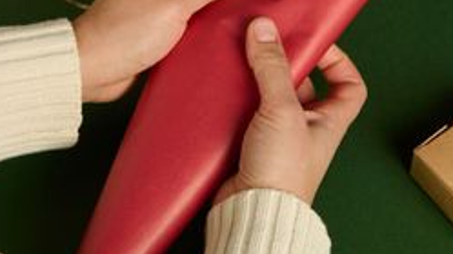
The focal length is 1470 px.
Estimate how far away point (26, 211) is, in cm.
107.4
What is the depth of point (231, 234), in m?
0.99
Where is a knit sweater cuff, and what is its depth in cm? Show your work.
Pixel: (31, 87)
Opposite edges: (24, 153), (35, 24)
Size in pixels = sqrt((35 - 24)**2 + (153 - 24)**2) = 129 px
Actual size ~ 9.2 cm
Depth = focal length * actual size / size in pixels = 1470 * 9.2 / 129 = 104.8 cm
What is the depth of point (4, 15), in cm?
116.5
